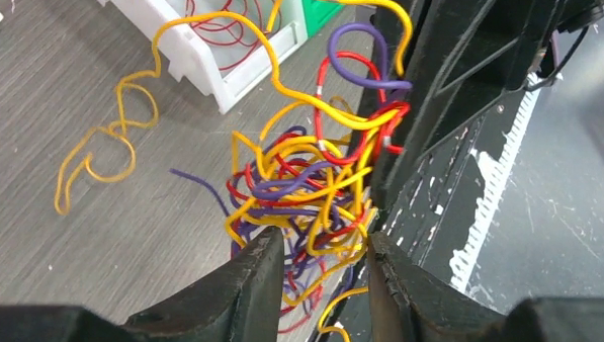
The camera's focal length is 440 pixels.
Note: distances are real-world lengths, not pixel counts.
The vector from the point at (589, 151) to the point at (396, 123) has a length of 634 millimetres.
The vector from the point at (38, 11) to the point at (286, 35) has a length of 208 millimetres.
The vector from the point at (149, 214) to the point at (2, 91) has a length of 145 millimetres.
The point at (2, 91) has a depth from the camera of 358 millimetres.
Looking through the camera, the point at (589, 151) is about 621 millimetres away.
